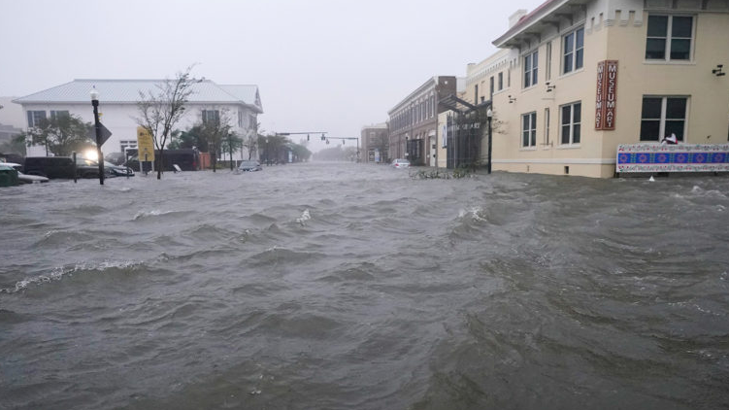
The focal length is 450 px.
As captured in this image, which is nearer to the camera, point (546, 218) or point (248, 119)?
point (546, 218)

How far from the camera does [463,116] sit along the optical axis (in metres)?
32.9

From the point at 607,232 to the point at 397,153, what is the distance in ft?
229

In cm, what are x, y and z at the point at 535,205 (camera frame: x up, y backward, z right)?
(-2, -1099, 421)

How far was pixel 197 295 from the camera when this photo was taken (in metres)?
4.60

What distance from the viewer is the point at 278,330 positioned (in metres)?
3.69

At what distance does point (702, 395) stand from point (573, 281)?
2.27 metres

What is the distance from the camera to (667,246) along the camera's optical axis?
626 cm

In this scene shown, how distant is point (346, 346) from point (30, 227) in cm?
853

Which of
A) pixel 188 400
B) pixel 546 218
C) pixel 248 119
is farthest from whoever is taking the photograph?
pixel 248 119

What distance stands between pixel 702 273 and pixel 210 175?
35.1 meters

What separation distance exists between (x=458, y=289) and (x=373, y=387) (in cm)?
210

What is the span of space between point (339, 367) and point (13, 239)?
749 cm

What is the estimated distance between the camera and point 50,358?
3.23m

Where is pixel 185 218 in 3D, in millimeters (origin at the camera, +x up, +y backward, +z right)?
(-299, -10151, -3948)

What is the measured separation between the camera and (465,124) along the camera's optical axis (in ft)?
111

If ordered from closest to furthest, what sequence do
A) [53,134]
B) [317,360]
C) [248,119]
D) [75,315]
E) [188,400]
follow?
[188,400]
[317,360]
[75,315]
[53,134]
[248,119]

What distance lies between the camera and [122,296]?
15.2ft

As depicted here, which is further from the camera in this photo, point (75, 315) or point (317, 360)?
point (75, 315)

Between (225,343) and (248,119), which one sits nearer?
(225,343)

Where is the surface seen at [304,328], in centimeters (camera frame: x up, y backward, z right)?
(-102, -373, -49)

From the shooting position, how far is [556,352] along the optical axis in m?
3.08

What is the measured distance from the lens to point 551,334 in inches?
133
